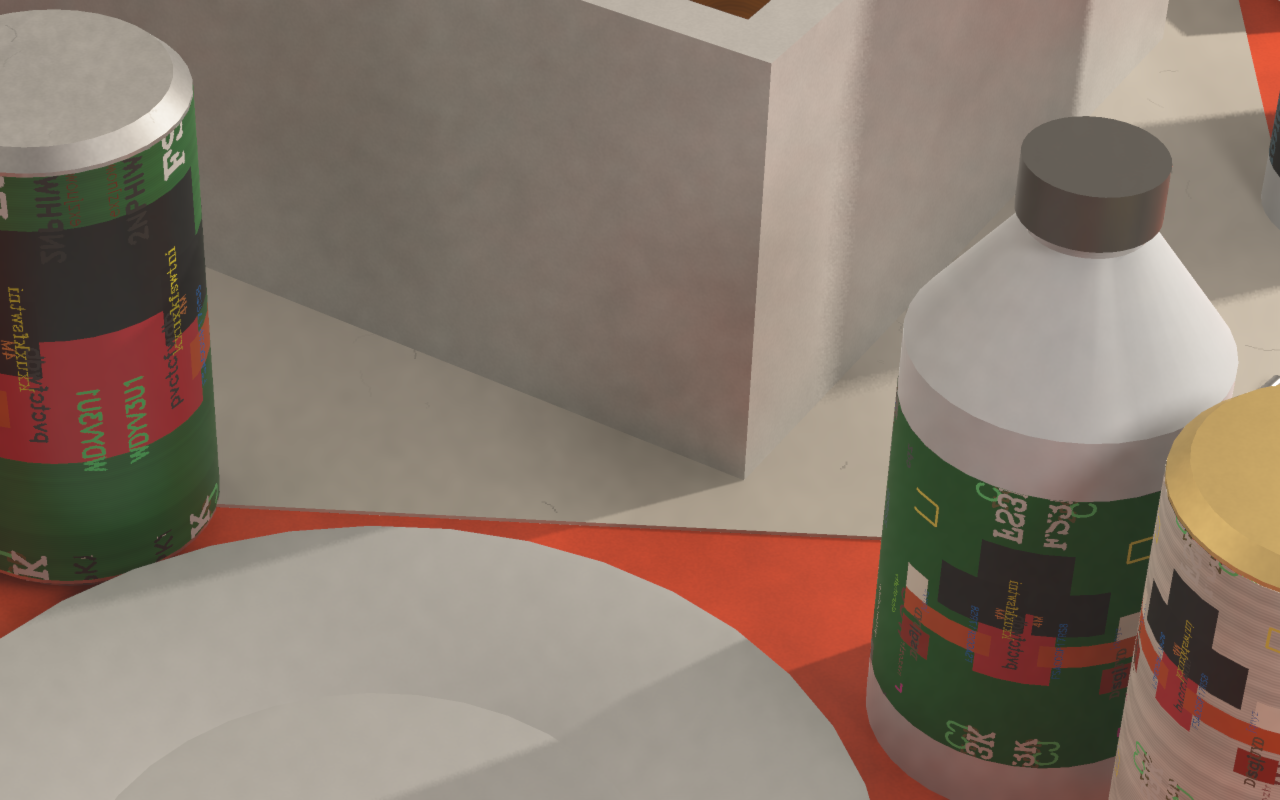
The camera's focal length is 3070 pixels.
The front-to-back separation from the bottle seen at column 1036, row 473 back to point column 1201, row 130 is 284 mm.
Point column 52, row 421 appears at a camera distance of 687 mm.
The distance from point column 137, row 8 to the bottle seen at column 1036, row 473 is 296 mm.
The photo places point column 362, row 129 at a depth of 769 mm.
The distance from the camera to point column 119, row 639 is 691 mm.
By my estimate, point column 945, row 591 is 645 mm from the camera.
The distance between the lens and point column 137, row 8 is 790 mm.
